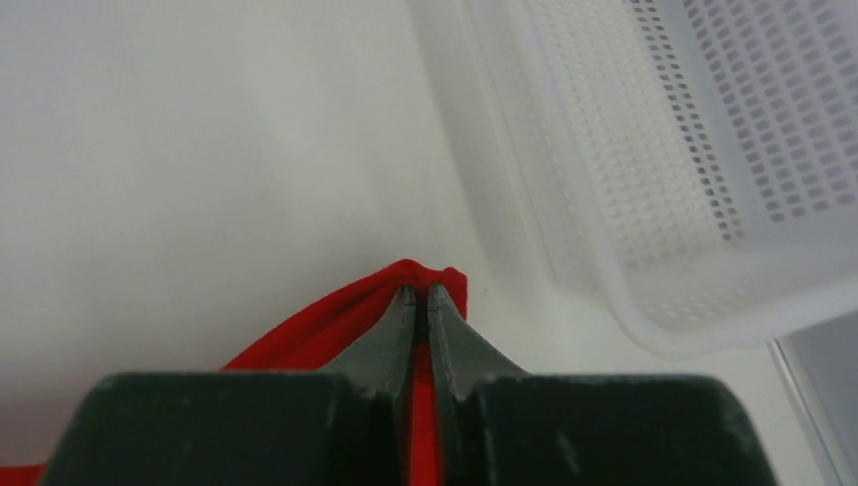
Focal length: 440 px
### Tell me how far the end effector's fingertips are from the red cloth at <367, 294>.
2 cm.

